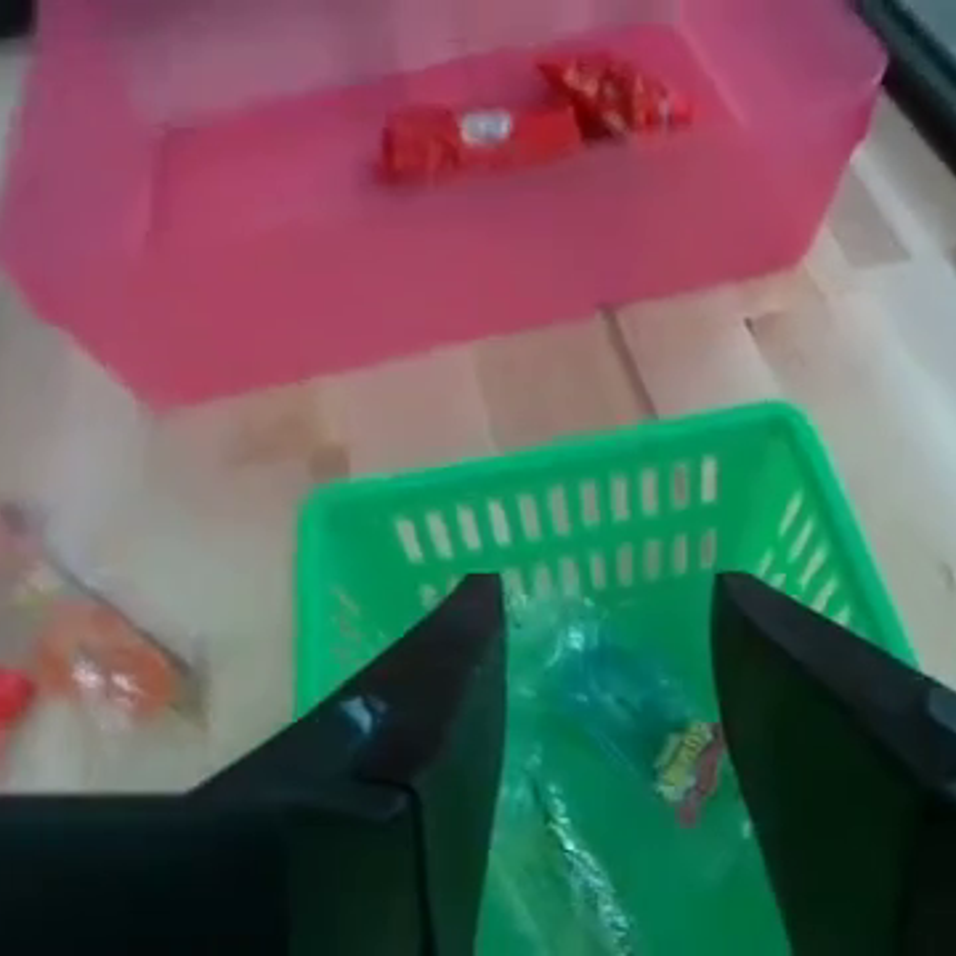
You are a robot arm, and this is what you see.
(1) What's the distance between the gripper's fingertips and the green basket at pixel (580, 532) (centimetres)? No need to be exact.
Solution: 10
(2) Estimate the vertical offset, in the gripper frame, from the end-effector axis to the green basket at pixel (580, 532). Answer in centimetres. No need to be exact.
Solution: 3 down
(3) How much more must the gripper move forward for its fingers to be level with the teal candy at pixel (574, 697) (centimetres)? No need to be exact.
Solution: 8
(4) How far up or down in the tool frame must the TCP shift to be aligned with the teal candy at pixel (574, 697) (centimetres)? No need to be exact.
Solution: 7 down
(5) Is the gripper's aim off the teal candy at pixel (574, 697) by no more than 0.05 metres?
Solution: Nope
